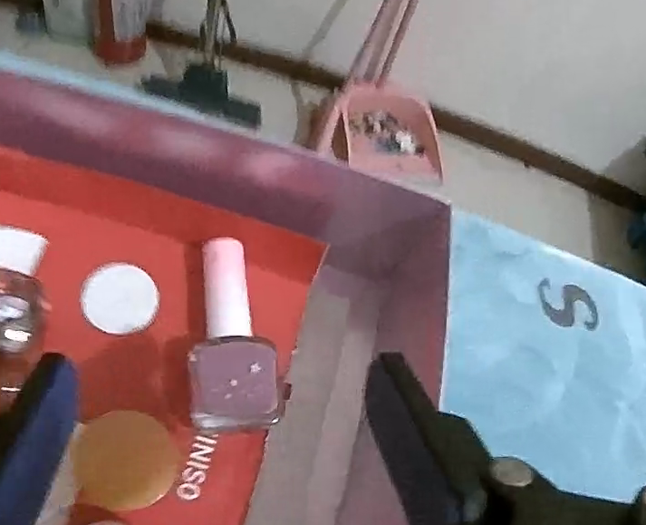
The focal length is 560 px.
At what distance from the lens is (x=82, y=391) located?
8.02 inches

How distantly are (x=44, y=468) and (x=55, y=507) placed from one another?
118mm

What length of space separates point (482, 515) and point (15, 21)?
5.047ft

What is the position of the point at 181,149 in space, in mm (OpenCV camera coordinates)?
(-54, -44, 206)

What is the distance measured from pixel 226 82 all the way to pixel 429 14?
1.591 feet

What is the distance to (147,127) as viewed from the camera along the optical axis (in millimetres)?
200

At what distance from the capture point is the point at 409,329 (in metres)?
0.211

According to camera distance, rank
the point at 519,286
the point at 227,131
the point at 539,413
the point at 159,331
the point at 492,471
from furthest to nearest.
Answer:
the point at 519,286 → the point at 539,413 → the point at 159,331 → the point at 227,131 → the point at 492,471

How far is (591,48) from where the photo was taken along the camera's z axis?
1.072 meters

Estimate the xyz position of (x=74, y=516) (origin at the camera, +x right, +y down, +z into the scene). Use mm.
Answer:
(-88, 98, 178)

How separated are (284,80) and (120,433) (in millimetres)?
1233

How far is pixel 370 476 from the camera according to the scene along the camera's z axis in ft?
0.639

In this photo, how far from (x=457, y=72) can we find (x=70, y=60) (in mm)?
927

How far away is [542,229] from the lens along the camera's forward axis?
4.320 feet

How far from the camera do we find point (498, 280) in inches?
11.22

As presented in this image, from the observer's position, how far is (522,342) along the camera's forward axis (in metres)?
0.271

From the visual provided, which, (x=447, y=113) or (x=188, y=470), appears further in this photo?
(x=447, y=113)

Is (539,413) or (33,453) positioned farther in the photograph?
(539,413)

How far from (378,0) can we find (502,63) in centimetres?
31.7

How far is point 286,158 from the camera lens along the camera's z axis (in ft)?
0.664

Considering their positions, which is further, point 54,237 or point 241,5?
point 241,5

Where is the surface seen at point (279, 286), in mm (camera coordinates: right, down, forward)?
(-19, 11, 239)

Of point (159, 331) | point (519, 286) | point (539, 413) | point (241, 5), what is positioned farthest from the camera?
point (241, 5)
